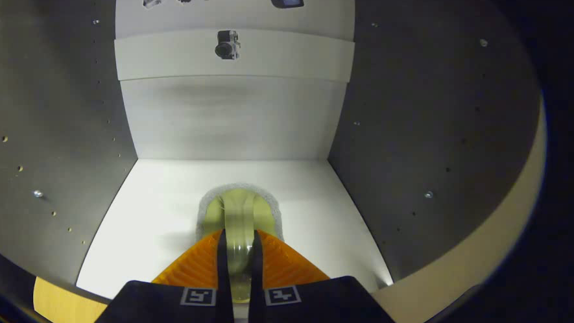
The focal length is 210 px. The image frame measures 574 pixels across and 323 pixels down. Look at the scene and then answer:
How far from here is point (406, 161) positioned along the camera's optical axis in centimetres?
21.5

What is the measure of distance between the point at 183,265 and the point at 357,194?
0.908 feet

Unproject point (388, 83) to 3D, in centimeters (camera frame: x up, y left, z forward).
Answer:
(10.3, -13.0, 22.3)

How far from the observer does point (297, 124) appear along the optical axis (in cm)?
34.7

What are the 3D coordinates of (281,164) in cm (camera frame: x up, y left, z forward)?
(-0.6, 1.0, 38.0)

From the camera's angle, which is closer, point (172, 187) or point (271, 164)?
point (172, 187)

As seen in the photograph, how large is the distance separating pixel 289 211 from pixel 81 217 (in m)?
0.27

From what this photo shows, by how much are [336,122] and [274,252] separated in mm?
294

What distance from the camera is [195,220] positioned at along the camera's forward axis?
246 mm

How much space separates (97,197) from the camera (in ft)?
0.61

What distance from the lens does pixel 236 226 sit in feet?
0.48

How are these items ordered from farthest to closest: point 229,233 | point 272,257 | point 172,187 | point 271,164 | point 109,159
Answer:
1. point 271,164
2. point 172,187
3. point 109,159
4. point 229,233
5. point 272,257

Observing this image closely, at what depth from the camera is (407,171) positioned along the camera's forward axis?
0.702 ft

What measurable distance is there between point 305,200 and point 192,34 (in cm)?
31.6

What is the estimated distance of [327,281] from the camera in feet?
0.25

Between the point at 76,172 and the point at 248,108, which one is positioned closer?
the point at 76,172

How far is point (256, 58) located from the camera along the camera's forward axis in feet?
0.85

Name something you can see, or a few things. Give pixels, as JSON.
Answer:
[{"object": "cabinet", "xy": [35, 117]}]
